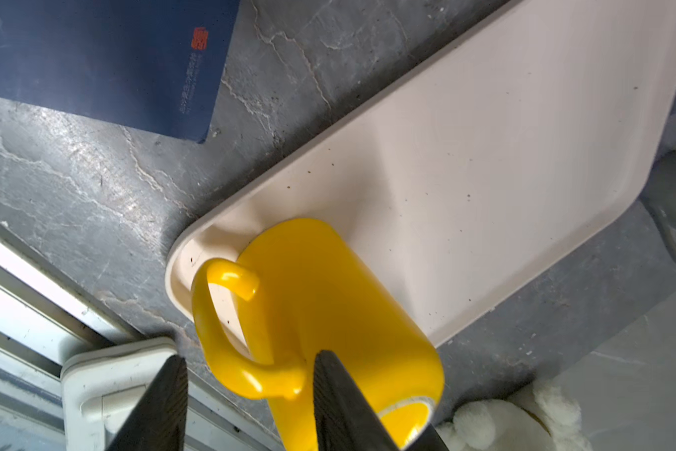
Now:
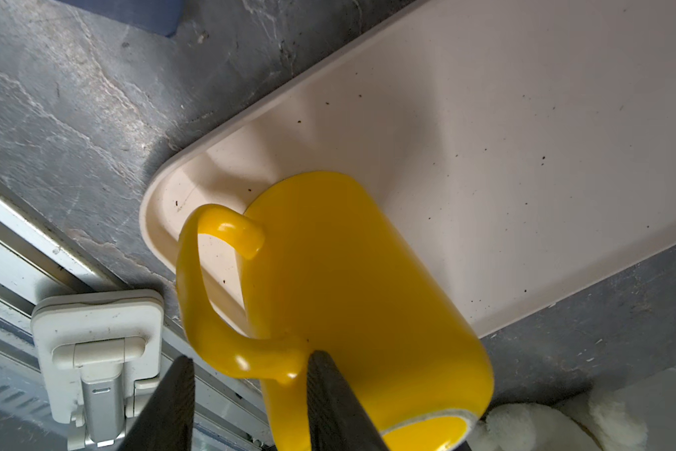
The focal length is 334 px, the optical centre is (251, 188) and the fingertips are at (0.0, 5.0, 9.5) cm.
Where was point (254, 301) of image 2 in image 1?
[254, 335]
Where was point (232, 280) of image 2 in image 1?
[234, 321]
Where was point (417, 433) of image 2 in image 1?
[393, 420]
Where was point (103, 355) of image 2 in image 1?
[127, 403]
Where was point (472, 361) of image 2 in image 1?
[425, 356]
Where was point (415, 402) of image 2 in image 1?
[387, 394]
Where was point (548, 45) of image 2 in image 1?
[462, 118]
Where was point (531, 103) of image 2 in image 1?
[455, 158]
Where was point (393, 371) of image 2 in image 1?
[368, 371]
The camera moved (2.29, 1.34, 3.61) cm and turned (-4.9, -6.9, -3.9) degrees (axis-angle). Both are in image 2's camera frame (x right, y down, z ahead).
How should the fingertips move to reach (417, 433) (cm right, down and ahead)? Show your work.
Same point in image 1: (393, 420)
Lens distortion: small
Without the rotation = (393, 420) rotated by (4.9, 6.9, 3.9) degrees = (418, 402)
Parallax in y = 402 - 433 = -31 px
Pixels from centre = 402 - 188 = 214 px
Depth = (focal length · move down - pixels from centre · move ahead) / parallax = (334 · 1.34 - 214 · 3.61) / (-31) = (447.56 - 772.54) / (-31) = -324.98 / (-31) = 10.5 cm
Right of the camera ≈ 5.2 cm
Down from the camera ≈ 7.2 cm
From the fingertips = (right, down, depth) - fingertips = (5.2, 7.2, 10.5) - (0.0, 5.0, 9.5) = (5.2, 2.2, 1.0) cm
Between the fingers? no
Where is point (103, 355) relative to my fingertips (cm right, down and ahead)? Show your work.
Same point in image 1: (127, 403)
Lens distortion: small
Without the rotation = (127, 403) rotated by (4.9, 6.9, 3.9) degrees = (164, 351)
Parallax in x = 164 - 103 = 61 px
Pixels from centre = 164 - 251 = -87 px
Depth = (focal length · move right - pixels from centre · move ahead) / parallax = (334 · 2.29 - (-87) · 3.61) / 61 = (764.86 - (-314.07)) / 61 = 1078.93 / 61 = 17.7 cm
Right of the camera ≈ -7.9 cm
Down from the camera ≈ 8.3 cm
From the fingertips = (right, down, depth) - fingertips = (-7.9, 8.3, 17.7) - (0.0, 5.0, 9.5) = (-7.9, 3.3, 8.2) cm
Between the fingers? no
